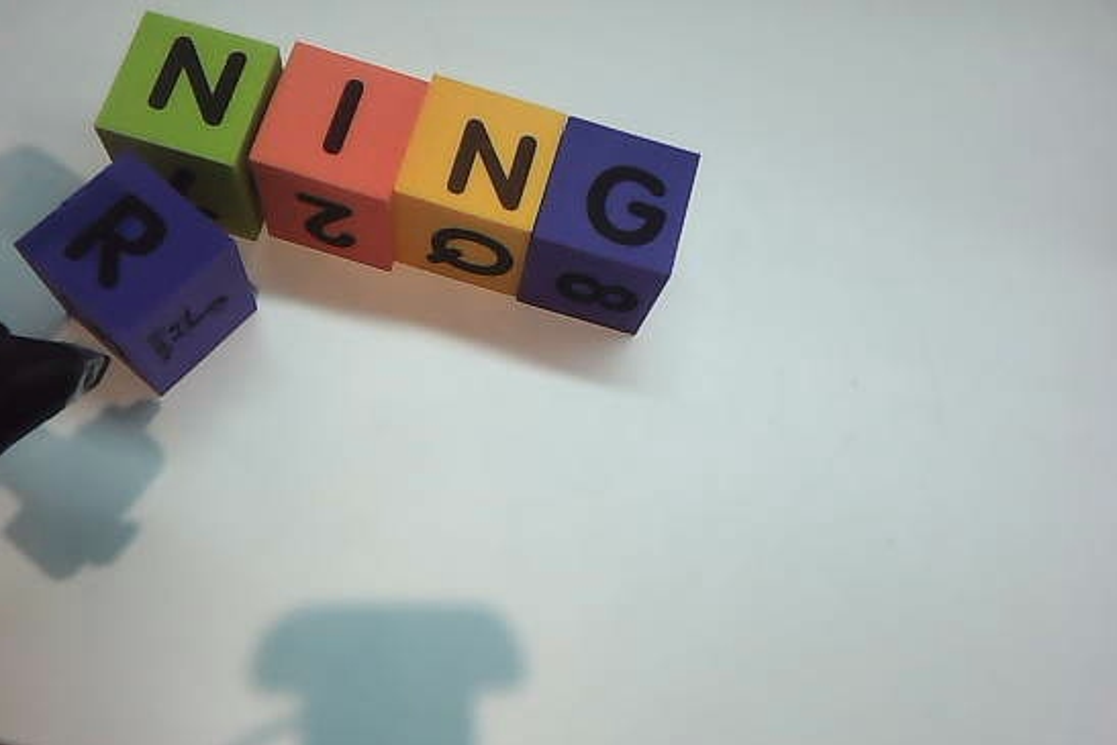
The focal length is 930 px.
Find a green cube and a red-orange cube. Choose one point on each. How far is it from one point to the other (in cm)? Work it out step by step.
Green cube: pixel (184, 103), depth ≈ 32.6 cm
Red-orange cube: pixel (340, 121), depth ≈ 33.0 cm
Difference across the image ≈ 5.4 cm
Depth difference = 33.0 - 32.6 = 0.4 cm
Distance = sqrt(difference across the image^2 + depth difference^2) = sqrt(5.4^2 + 0.4^2) = 5.4 cm
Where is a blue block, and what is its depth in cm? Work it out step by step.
Pixel: (139, 266)
Edge pixels: (86, 323), (201, 214)
Span in pixels = sqrt((201 - 86)^2 + (323 - 214)^2) = 158 px
Actual span ≈ 5.3 cm
Distance from the camera = focal length * actual span / span in pixels = 930 * 5.3 / 158 = 31.2 cm
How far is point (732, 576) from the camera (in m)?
0.355
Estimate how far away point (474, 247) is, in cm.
34.9
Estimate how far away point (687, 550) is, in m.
0.356
